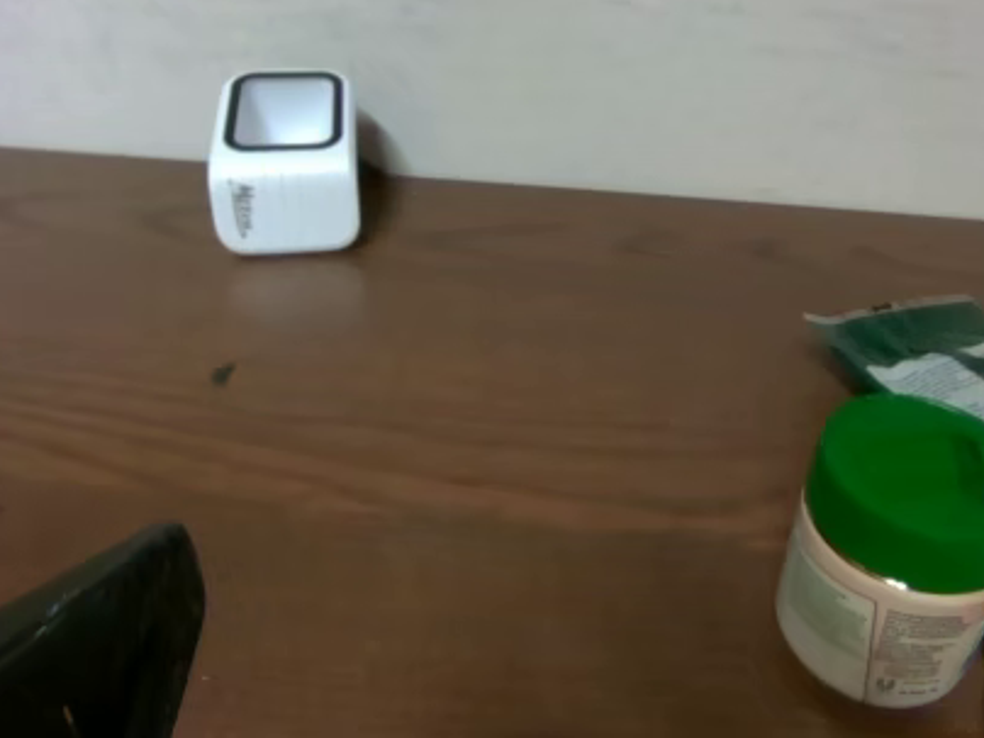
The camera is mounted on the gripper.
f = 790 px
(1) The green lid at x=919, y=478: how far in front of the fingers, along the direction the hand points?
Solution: 0.120 m.
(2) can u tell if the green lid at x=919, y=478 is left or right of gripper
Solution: Right.
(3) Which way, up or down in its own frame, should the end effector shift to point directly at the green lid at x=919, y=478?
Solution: Down.
